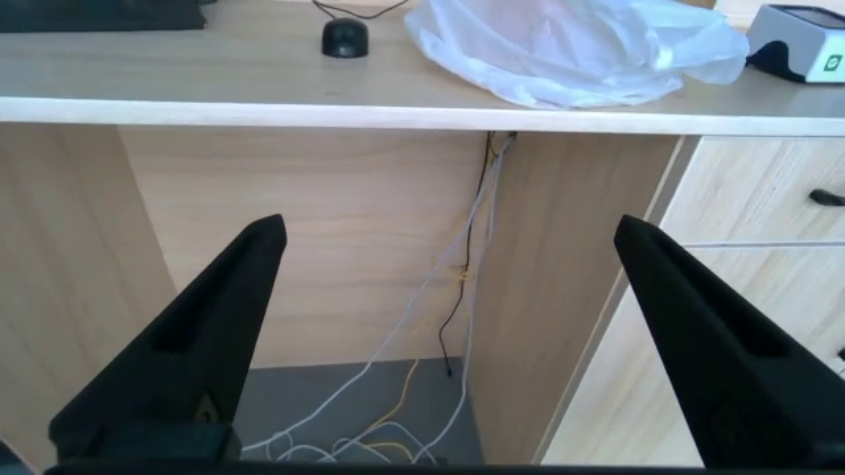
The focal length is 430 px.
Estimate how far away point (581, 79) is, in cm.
34.7
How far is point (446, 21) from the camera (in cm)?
40.0
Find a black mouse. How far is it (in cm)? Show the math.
Position in the image: (345, 32)
Edges: (322, 38), (367, 38)
Span in pixels = 367 - 322 = 45 px
True span ≈ 4.8 cm
Distance = focal length × true span / span in pixels = 430 × 4.8 / 45 = 45.9 cm
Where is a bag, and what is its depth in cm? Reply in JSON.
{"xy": [559, 53], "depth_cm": 34.2}
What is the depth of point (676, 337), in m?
0.100
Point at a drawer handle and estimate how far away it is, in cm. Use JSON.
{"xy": [823, 197], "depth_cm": 45.6}
